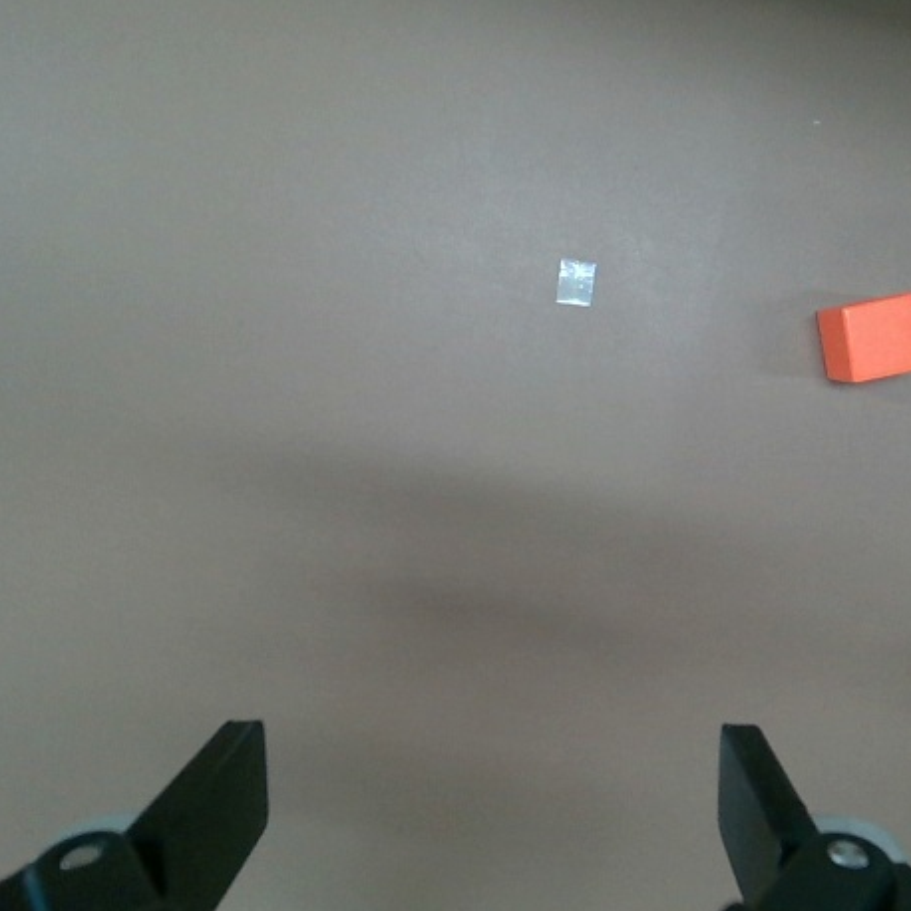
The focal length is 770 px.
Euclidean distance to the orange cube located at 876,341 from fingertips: 417 mm
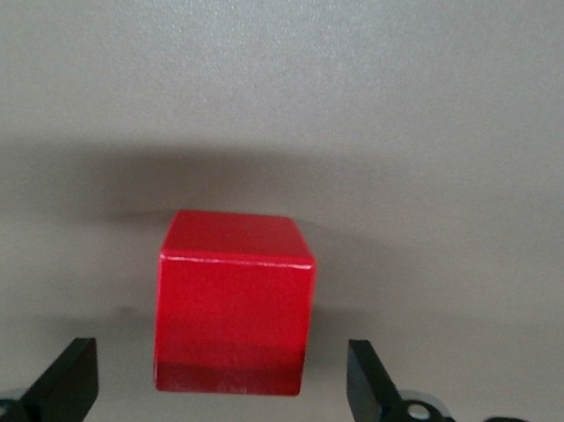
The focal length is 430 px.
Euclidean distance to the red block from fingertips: 58 mm
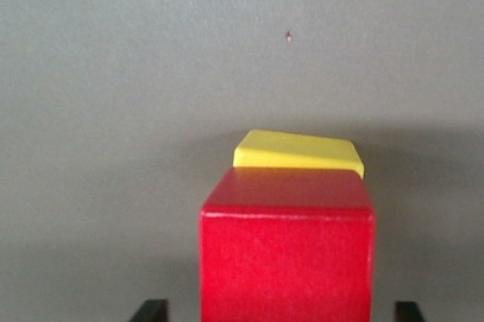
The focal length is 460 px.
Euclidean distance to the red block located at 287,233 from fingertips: 50 mm
